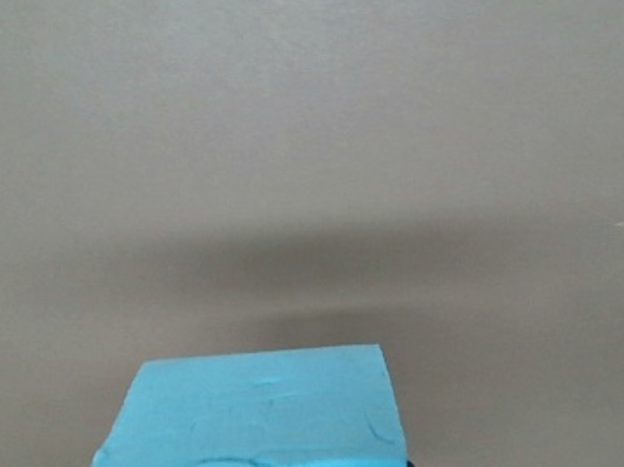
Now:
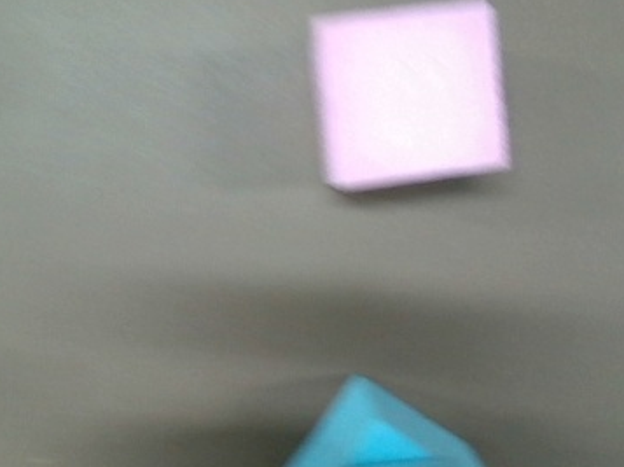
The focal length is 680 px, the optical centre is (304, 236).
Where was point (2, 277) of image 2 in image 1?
[566, 51]
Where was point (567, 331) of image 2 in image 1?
out of view
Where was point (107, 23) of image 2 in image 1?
out of view
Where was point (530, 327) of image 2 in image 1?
out of view
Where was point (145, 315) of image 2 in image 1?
out of view
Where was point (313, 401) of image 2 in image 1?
out of view
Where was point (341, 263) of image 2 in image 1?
out of view
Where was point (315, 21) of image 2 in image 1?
out of view
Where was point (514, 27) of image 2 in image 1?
out of view
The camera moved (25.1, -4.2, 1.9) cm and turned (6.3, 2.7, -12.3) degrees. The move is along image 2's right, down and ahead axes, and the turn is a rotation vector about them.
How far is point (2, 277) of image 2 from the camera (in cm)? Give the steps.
Match in image 1: (566, 51)
Lens distortion: small
Without the rotation = (566, 51) rotated by (-6.3, -2.7, 12.3) degrees = (550, 185)
Disparity in x = 550 - 2 = 548 px
Pixels from centre = 550 - 304 = 246 px
Depth = (focal length · move right - pixels from centre · move ahead) / disparity = (680 · 25.1 - 246 · 1.9) / 548 = (17068 - 467.4) / 548 = 16600.6 / 548 = 30.3 cm
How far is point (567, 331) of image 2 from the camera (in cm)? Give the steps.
Match in image 1: out of view, so can't triangulate
Depth by eye ≈ 31.2 cm
